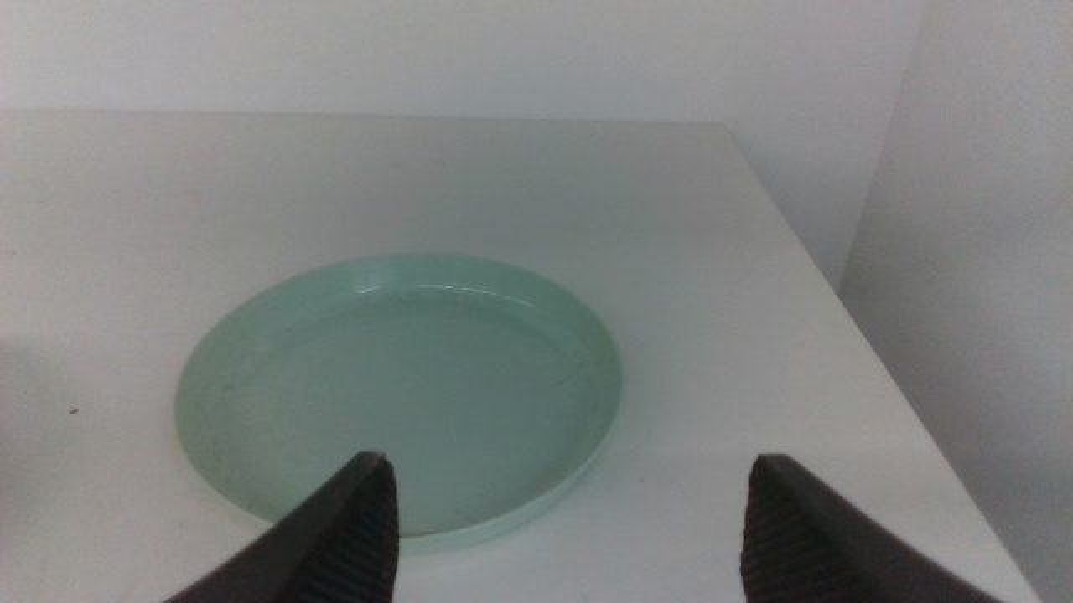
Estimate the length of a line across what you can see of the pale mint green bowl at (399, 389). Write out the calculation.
Actual span ≈ 18.8 cm
Edges: (176, 396), (621, 396)
Span in pixels = 621 − 176 = 445 px
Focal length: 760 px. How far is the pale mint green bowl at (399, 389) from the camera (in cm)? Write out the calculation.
Depth = focal length × actual span / span in pixels = 760 × 18.8 / 445 = 32.1 cm
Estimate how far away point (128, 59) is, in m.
0.584
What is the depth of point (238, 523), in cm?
27.8
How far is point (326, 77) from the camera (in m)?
0.596
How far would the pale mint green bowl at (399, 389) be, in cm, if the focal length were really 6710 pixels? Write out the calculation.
Depth = focal length × actual span / span in pixels = 6710 × 18.8 / 445 = 283.5 cm
